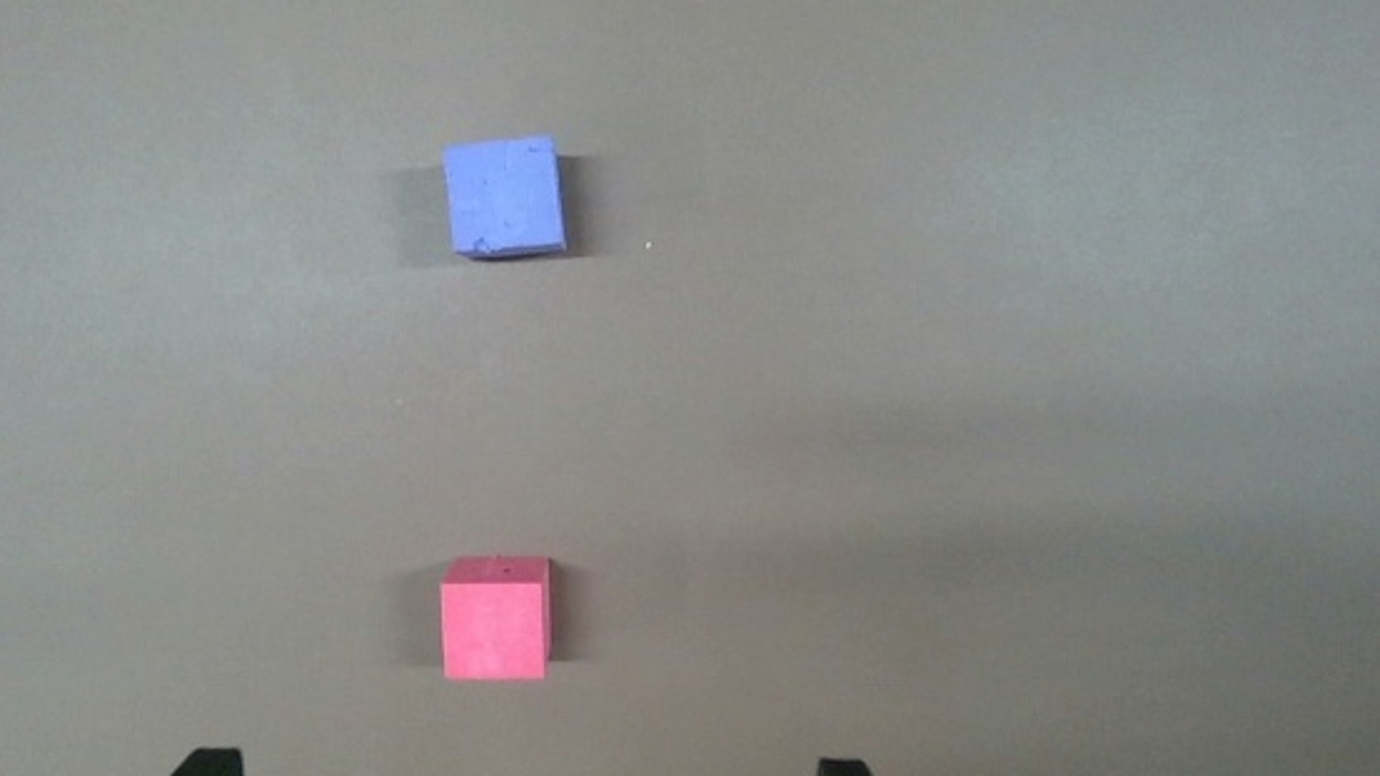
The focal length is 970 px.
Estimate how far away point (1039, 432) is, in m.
0.61
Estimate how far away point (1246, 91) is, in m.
0.58
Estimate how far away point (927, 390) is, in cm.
60.7
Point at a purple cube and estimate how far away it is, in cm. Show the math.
Position in the image: (502, 185)
Endpoints: (498, 140), (510, 254)
Apparent size = sqrt((510 - 498)^2 + (254 - 140)^2) = 115 px
Physical size: about 6.2 cm
Depth = focal length * physical size / apparent size = 970 * 6.2 / 115 = 52.3 cm
